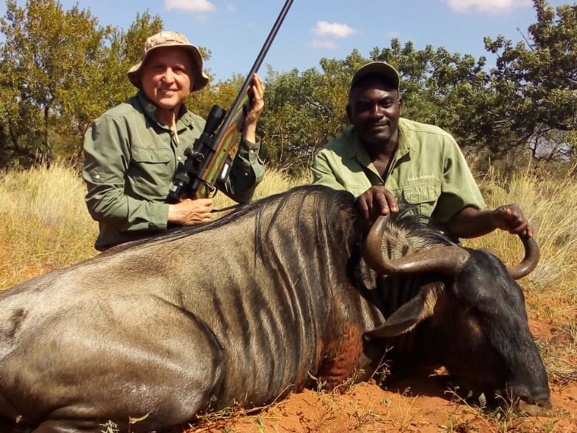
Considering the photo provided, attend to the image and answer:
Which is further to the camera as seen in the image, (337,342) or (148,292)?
(337,342)

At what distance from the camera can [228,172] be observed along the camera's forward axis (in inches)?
183

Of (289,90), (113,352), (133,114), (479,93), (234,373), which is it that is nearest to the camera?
(113,352)

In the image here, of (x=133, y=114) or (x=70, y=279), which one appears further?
(x=133, y=114)

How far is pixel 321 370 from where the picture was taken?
3774mm

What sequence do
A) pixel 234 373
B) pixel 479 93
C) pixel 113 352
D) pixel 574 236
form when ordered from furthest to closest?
pixel 479 93, pixel 574 236, pixel 234 373, pixel 113 352

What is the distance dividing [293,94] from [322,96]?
7.61 feet

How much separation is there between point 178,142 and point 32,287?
199 centimetres

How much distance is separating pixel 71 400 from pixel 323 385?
1.68 m

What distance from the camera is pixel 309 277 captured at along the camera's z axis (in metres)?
3.70

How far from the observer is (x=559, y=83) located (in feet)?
46.2

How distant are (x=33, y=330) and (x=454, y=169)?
3.50 metres

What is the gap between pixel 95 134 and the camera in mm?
4328

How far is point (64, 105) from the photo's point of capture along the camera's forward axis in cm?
1528

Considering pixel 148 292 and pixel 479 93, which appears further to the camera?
pixel 479 93

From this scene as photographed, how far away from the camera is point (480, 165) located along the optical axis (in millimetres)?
14864

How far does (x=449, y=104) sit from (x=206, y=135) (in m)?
11.4

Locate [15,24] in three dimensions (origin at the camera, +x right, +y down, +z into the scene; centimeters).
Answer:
(-718, -500, 1524)

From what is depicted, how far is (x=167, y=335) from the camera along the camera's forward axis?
295 cm

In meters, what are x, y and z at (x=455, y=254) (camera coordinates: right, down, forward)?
(1.08, 0.25, 3.76)

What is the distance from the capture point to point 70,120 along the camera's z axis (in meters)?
15.8

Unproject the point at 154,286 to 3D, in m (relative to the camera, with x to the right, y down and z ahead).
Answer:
(-0.75, 0.39, 3.13)

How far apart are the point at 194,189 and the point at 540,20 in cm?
1318
